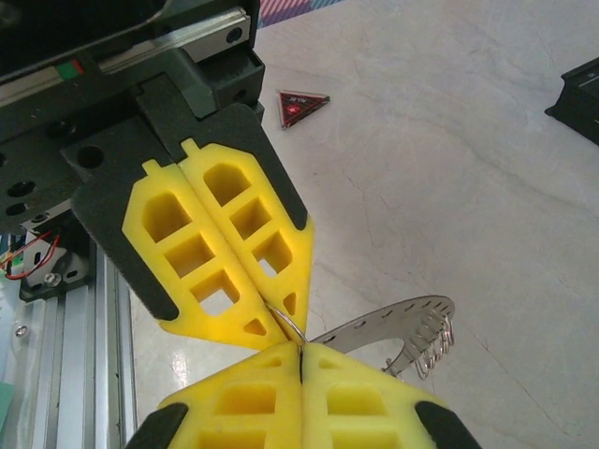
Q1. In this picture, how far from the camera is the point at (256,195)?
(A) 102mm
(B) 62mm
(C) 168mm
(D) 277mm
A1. A

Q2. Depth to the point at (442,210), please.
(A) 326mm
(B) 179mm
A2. A

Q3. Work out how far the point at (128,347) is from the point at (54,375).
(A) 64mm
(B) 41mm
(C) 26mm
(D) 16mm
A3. A

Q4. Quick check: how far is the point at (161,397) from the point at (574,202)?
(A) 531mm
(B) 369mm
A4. B

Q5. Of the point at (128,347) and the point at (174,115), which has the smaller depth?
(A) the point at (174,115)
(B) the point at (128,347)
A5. A

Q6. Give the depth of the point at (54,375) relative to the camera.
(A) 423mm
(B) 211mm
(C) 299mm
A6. C

